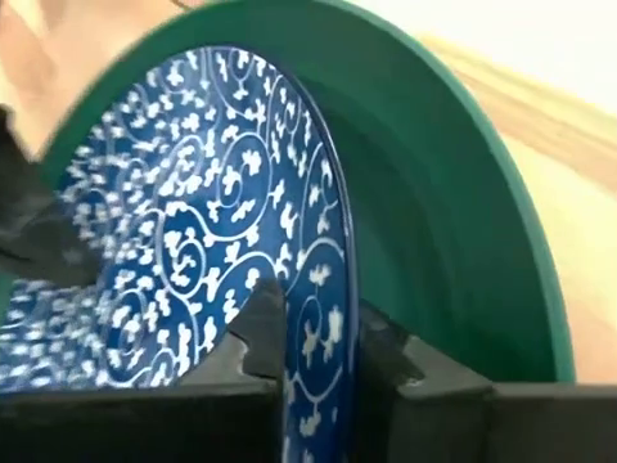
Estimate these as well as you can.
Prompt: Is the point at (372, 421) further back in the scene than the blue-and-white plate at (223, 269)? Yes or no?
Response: no

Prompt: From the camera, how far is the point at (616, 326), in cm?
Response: 9.6 cm.

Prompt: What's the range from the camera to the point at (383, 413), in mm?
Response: The point at (383, 413) sits about 62 mm away.

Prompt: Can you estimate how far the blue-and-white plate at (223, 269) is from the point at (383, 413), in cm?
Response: Straight line: 9.6 cm.

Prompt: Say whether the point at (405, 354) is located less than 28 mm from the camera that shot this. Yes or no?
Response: no

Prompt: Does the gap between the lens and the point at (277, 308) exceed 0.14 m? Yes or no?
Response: no

